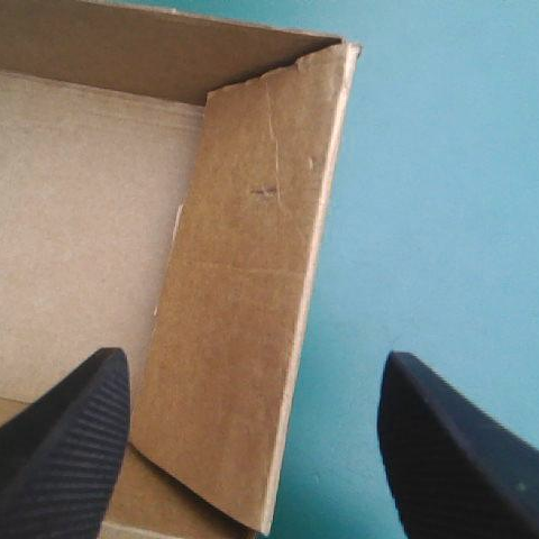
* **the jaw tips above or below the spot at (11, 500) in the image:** above
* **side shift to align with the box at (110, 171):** 8 cm left
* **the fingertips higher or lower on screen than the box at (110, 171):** lower
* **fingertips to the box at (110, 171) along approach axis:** 21 cm
